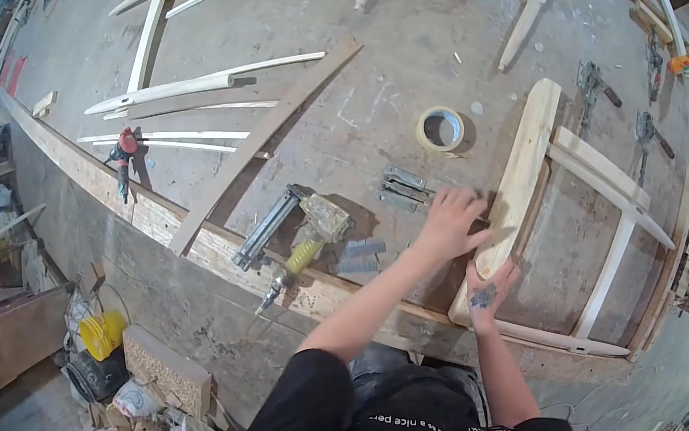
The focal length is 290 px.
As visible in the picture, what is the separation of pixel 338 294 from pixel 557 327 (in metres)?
0.619

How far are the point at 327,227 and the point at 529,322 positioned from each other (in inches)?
22.61

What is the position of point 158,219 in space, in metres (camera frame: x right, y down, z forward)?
(-0.477, 0.011, 0.623)

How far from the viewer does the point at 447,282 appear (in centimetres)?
61.7

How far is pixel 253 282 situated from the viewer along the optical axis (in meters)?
0.612

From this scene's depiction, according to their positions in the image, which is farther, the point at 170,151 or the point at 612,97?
the point at 170,151

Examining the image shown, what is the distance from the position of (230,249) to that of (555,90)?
32.34 inches

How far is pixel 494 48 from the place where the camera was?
1.786 ft

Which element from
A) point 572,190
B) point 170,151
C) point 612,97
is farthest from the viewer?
point 170,151

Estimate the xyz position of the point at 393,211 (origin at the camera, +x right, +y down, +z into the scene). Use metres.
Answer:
(0.106, -0.008, 0.613)

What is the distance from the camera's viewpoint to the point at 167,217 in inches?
24.40

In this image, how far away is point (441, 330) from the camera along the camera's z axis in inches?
23.03

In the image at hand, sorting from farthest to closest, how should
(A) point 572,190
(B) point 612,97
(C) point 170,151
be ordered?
1. (C) point 170,151
2. (A) point 572,190
3. (B) point 612,97

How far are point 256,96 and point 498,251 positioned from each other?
621 millimetres

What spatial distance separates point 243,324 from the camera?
1.562 meters

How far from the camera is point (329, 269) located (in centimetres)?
64.0

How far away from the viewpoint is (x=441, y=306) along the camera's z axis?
621 mm

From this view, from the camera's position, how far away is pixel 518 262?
581 millimetres

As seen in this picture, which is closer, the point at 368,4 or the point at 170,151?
the point at 368,4

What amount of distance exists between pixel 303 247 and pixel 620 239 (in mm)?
857

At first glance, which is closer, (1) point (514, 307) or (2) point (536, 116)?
(2) point (536, 116)

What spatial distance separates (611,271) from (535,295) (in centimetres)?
27.6

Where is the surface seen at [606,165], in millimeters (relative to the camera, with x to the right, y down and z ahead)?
(644, -128, 486)
